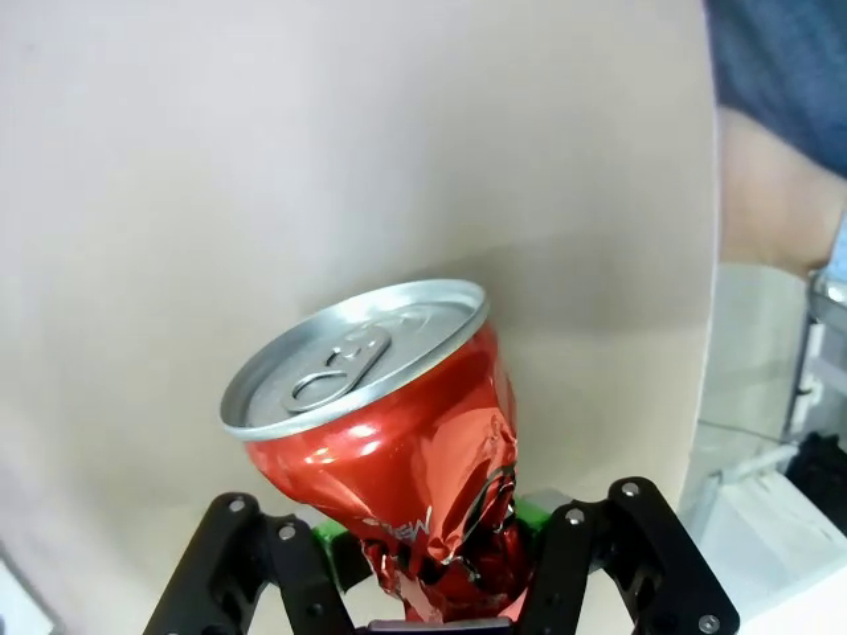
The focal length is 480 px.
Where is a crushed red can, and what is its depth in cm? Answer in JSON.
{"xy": [375, 410], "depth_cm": 8.7}
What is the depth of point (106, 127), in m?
0.109
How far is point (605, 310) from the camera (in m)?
0.140
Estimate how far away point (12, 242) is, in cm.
11.5
